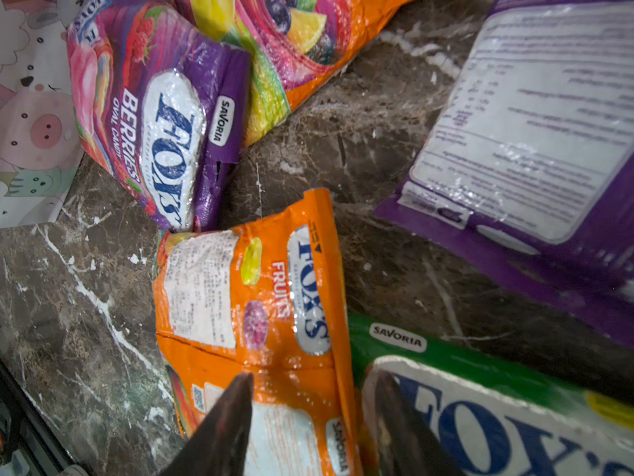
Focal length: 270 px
The surface at [486, 363] appears at a camera distance of 10.3 cm.
The surface at [393, 134] appears at a camera distance of 13.0 cm.
The surface at [36, 356] appears at a camera distance of 29.6 cm.
The surface at [304, 97] appears at a camera distance of 13.6 cm.
The surface at [249, 153] appears at a camera distance of 16.6 cm.
The surface at [375, 244] appears at a camera distance of 13.5 cm.
